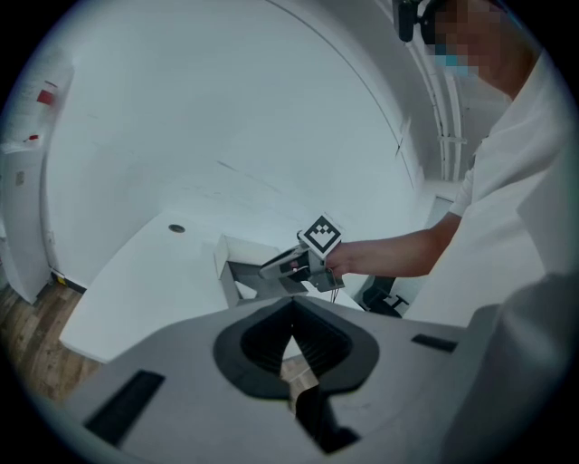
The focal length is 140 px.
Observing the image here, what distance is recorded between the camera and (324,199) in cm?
84.2

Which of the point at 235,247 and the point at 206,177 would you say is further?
the point at 206,177

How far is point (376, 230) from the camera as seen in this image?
1299mm

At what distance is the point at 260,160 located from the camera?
596 mm

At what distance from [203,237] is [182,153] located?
37.0 cm

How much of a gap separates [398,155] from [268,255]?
1.578 metres

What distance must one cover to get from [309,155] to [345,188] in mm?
354

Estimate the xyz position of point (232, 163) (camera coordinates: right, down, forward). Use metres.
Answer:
(-0.261, -0.299, 0.549)

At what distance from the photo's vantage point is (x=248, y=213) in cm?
66.6

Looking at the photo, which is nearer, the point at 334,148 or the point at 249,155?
the point at 249,155

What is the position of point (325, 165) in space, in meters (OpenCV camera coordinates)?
(0.207, -0.386, 0.754)

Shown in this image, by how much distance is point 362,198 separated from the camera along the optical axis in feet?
3.312

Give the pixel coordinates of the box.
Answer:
(230, 264)

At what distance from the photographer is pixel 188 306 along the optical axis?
22.2 cm

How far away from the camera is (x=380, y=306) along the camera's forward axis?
4.726 feet

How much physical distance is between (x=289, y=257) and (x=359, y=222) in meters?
1.031

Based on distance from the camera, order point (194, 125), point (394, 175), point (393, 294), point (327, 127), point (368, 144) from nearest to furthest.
point (194, 125) < point (327, 127) < point (368, 144) < point (394, 175) < point (393, 294)

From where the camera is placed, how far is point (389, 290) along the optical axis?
1626 millimetres
